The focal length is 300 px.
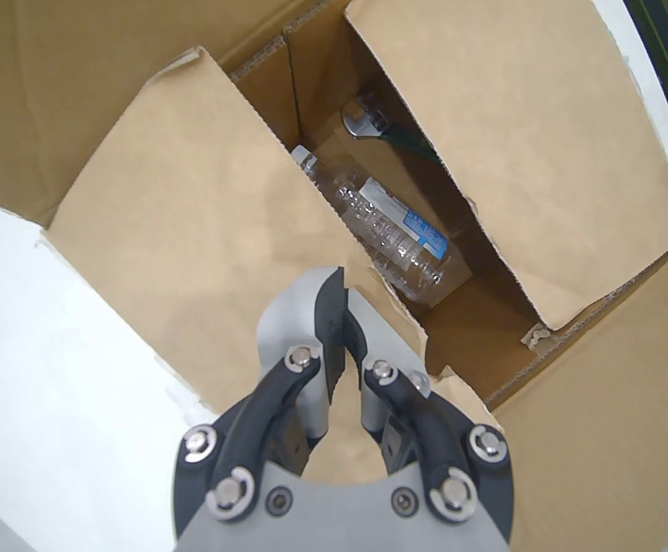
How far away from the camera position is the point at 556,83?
15.6 centimetres

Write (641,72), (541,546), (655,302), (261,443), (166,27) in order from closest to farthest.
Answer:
(261,443) < (166,27) < (541,546) < (655,302) < (641,72)

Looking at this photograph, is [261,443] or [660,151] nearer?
[261,443]

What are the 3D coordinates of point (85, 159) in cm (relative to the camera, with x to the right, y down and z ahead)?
(-11.4, -5.4, 13.6)

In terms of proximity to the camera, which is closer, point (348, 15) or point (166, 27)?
point (166, 27)

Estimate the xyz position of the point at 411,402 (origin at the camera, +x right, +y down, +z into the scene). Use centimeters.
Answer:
(2.1, 3.4, 7.7)

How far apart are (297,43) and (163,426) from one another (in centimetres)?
38.2

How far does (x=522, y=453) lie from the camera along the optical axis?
0.16m

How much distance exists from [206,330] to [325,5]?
0.17 metres

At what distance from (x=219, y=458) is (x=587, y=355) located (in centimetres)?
20.6

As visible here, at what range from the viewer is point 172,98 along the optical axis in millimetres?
128

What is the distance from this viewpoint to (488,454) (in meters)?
0.07

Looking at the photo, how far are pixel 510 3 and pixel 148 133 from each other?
19.6 cm

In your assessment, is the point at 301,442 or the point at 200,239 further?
the point at 200,239

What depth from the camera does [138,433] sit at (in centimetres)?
32.6

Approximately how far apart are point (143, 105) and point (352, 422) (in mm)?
179

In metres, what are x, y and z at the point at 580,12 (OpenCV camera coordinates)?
(0.137, -0.147, 0.148)

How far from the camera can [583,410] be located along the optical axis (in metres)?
0.16

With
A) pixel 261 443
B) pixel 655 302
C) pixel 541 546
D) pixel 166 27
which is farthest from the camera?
pixel 655 302

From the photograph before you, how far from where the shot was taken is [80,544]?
0.34 metres

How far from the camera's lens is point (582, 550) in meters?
0.14

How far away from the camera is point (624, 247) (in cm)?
17.0

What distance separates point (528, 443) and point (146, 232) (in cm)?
23.6
